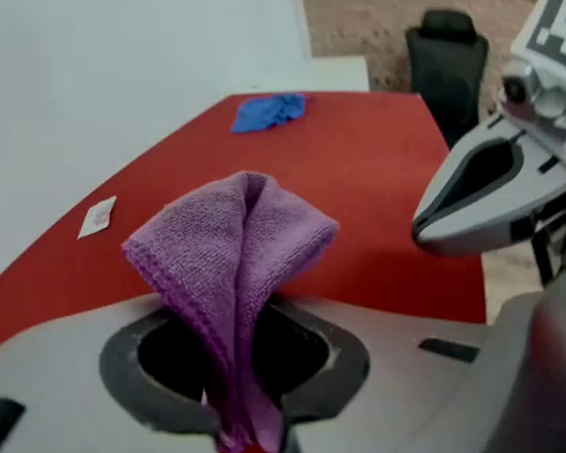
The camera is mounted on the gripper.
What margin of depth does the surface at <313, 65> have over the surface at <401, 228>, in centimetres?
=> Around 79.4 cm.
What's the camera's distance to the surface at <130, 147>, in centimetres?
=> Around 46.2 cm.
Check the photo: how much farther is the surface at <293, 87> than the surface at <224, 139>, in centimetres?
=> Around 27.6 cm.
Taking depth into account, what's the distance between the surface at <293, 87> and the surface at <313, 65>, in centimetres?
=> Around 53.9 cm.
What is the depth value of the surface at <75, 174>, in centimetres?
=> Around 33.6 cm.
